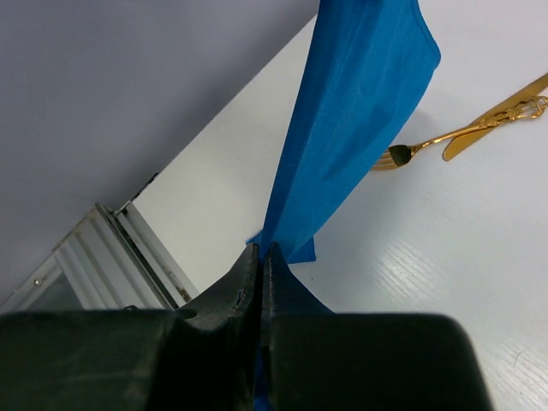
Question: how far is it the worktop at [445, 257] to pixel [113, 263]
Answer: 39.0 centimetres

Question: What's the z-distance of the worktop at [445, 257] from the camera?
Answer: 32.6 centimetres

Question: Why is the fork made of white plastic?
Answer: The fork isn't white; it is gold-coloured and looks metallic.

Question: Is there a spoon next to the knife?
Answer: No, the utensil next to the knife is a fork.

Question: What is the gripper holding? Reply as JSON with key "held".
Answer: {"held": "blue cloth"}

